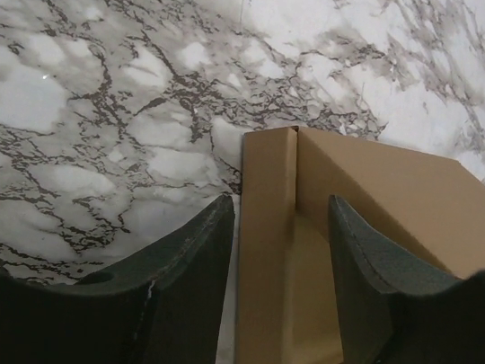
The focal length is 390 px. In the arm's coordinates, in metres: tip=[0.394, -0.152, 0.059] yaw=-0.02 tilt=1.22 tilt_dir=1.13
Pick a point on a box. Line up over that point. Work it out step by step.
Box: pixel (418, 197)
Where the gripper would land: (214, 205)
Gap right in the image ≈ 0.071 m
Gap up in the image ≈ 0.004 m
Image right, in the arm's axes = (cos(yaw), sin(yaw)) = (cos(-0.02), sin(-0.02)) = (1.000, -0.020)
Image up, in the arm's axes = (-sin(yaw), cos(yaw)) = (0.020, 1.000)
Move = gap right * image right + gap up * image up = 0.071 * (1.000, -0.020) + 0.004 * (0.020, 1.000) = (0.071, 0.003) m
New position = tip + move = (0.394, -0.152) + (0.071, 0.003) = (0.465, -0.149) m
Length of the move = sqrt(0.071^2 + 0.003^2) = 0.071 m
Lined up already (within 0.02 m)? 0.071 >= 0.02, so no
